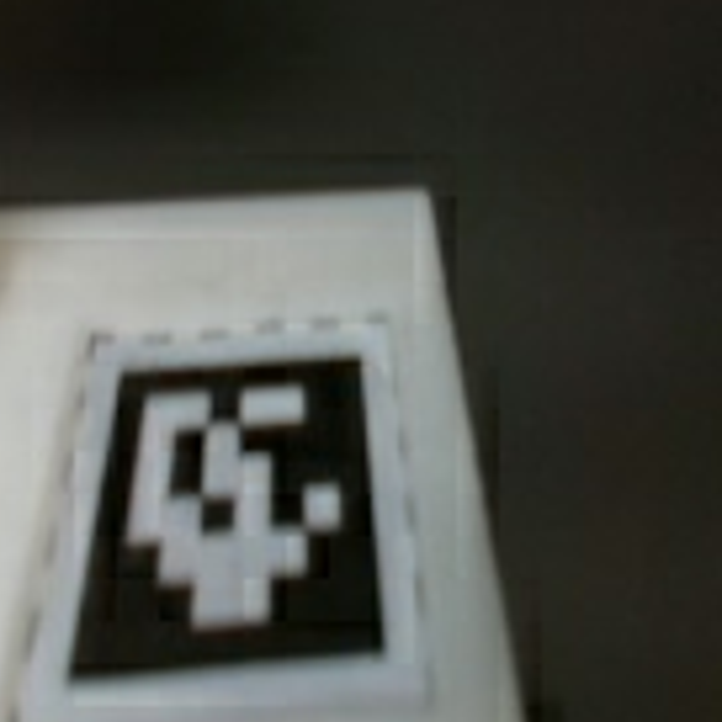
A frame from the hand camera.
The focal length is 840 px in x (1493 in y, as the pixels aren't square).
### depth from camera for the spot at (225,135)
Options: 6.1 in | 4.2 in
6.1 in

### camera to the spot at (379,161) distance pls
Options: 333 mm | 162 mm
162 mm

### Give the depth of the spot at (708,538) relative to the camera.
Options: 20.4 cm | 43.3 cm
20.4 cm

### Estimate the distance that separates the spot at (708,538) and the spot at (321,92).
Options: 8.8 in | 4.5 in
4.5 in

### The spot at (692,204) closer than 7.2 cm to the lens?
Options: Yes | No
No

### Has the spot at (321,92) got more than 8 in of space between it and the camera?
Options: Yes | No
No

